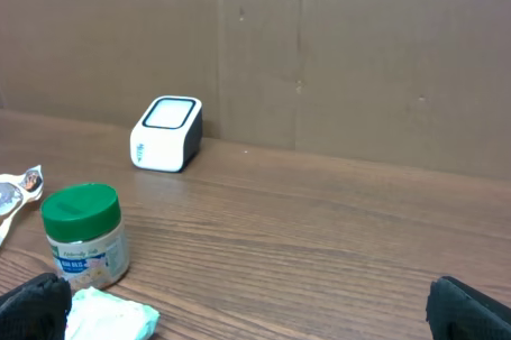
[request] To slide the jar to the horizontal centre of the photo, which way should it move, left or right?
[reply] Right
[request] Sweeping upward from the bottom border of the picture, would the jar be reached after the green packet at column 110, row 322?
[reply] Yes
